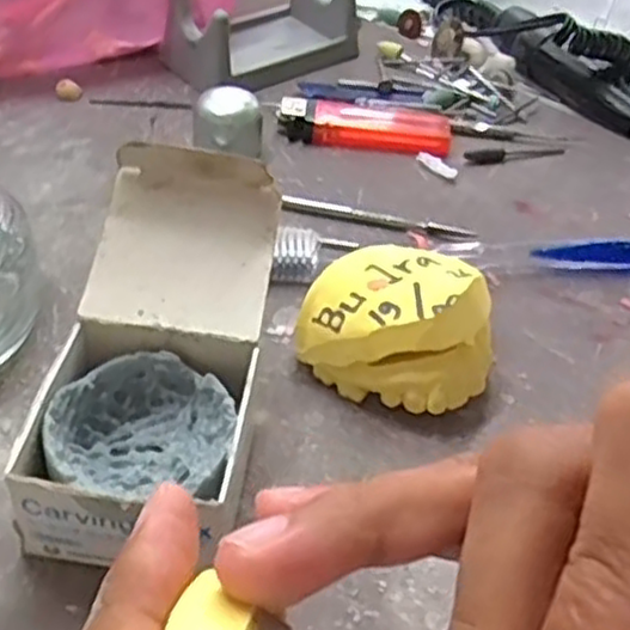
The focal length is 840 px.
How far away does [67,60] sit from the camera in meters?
0.408

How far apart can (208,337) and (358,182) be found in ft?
0.474

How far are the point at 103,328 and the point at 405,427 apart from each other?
0.323ft

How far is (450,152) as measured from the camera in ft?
1.244

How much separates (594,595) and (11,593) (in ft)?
0.511

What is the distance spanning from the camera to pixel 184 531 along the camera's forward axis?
14.2cm

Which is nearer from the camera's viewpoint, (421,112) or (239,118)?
(239,118)

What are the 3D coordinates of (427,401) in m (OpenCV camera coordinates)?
(0.035, 0.026, 0.263)

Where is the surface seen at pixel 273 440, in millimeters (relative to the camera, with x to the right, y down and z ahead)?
(-13, 38, 263)

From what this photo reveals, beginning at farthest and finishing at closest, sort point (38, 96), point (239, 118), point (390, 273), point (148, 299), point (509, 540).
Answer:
point (38, 96) → point (239, 118) → point (390, 273) → point (148, 299) → point (509, 540)

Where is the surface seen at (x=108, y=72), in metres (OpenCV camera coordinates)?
(-0.105, -0.123, 0.412)

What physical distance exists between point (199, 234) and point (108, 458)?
2.77 inches

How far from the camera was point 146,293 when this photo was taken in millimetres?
245

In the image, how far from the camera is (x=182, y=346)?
0.244 m

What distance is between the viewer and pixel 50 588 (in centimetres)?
22.1

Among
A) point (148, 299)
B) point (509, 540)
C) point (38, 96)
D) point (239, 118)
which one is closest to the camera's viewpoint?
point (509, 540)

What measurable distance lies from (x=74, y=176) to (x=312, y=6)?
0.181 meters

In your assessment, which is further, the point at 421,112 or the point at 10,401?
the point at 421,112

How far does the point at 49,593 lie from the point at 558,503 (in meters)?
0.143

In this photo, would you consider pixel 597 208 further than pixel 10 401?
Yes

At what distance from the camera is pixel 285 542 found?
134mm

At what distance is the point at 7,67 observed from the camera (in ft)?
1.295

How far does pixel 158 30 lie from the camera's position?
42.3cm
